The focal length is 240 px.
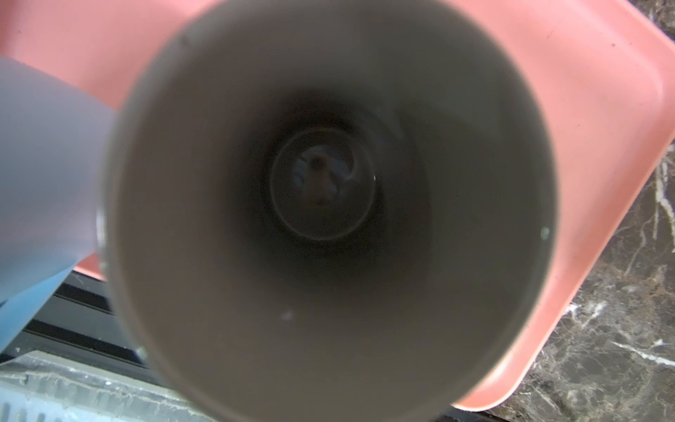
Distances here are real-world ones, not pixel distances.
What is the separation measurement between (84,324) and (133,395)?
5.7cm

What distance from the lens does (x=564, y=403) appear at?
21.4cm

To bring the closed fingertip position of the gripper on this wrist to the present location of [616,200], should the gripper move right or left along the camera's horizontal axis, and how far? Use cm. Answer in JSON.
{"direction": "right", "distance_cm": 20.1}

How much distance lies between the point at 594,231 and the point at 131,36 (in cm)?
32.0

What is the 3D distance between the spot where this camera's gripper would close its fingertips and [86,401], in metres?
0.20

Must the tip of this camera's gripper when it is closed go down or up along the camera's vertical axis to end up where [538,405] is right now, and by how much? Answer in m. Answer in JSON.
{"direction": "down", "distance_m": 0.114}

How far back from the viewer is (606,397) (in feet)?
0.71

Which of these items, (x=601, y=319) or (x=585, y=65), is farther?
(x=601, y=319)

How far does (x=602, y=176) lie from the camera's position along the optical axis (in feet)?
0.56

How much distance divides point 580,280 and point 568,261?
0.045 ft

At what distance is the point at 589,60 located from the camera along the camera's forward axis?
0.505 ft

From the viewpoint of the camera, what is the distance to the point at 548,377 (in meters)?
0.21

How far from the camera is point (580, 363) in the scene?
0.679ft

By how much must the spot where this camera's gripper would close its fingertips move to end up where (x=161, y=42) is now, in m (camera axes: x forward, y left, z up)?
(0.033, 0.094, 0.135)

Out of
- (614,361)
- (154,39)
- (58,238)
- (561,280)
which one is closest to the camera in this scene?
(58,238)

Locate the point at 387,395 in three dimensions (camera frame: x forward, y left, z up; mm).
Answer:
(54, -11, -40)

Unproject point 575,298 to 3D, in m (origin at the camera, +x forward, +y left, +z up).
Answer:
(0.193, -0.195, -0.068)

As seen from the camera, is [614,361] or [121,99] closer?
[121,99]

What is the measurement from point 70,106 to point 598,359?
15.20 inches

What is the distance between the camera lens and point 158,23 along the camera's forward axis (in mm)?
126

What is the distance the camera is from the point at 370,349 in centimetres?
6.6

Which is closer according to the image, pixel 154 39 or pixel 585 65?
pixel 154 39

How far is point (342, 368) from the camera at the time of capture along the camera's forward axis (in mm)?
61

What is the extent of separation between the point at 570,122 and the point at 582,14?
60mm

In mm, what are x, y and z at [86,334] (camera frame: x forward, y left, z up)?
(156, 167, -77)

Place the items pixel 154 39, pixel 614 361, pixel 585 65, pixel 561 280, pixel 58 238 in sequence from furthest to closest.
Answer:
pixel 614 361
pixel 561 280
pixel 585 65
pixel 154 39
pixel 58 238
